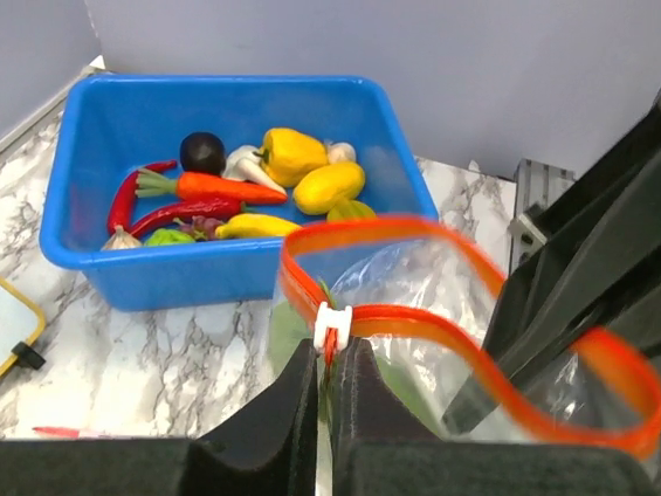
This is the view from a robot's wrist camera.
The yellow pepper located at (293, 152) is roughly 77 millimetres across.
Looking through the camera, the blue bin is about 653 millimetres away.
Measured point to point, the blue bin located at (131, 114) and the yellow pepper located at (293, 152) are 213 millimetres apart.
